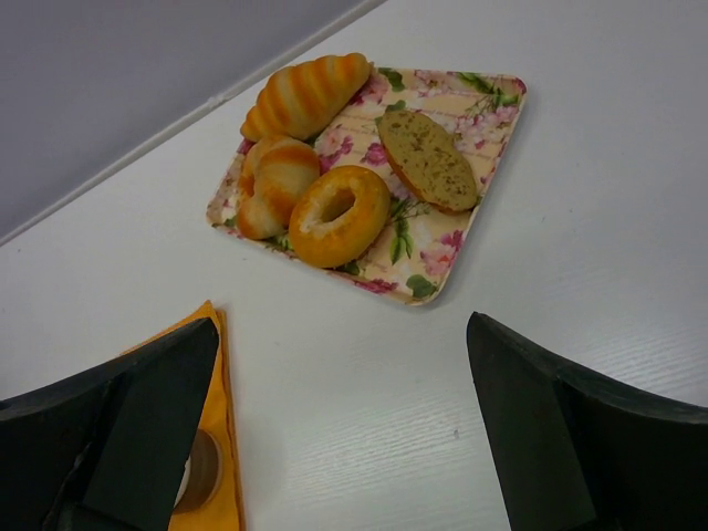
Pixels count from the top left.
Is a pale roll in the frame? (Y/N)
=> Y.
Find a ridged croissant. Give the pixel, then the depth in centimeters.
=> (303, 94), 42.8 cm
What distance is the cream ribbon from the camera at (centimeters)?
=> I can't find the cream ribbon in this picture.
Distance, pixel (670, 147) to the golden doughnut at pixel (339, 215) (centimeters)?
=> About 25.2 cm.
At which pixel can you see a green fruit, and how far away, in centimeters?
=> I can't tell, because I don't see any green fruit.
By how much does the camera's distance to pixel (85, 190) exceed its distance to pixel (70, 370) (centimeters)?
=> About 14.6 cm.
Given 50 cm, is the bread at pixel (427, 159) nearer the camera than that? (Y/N)
=> Y.
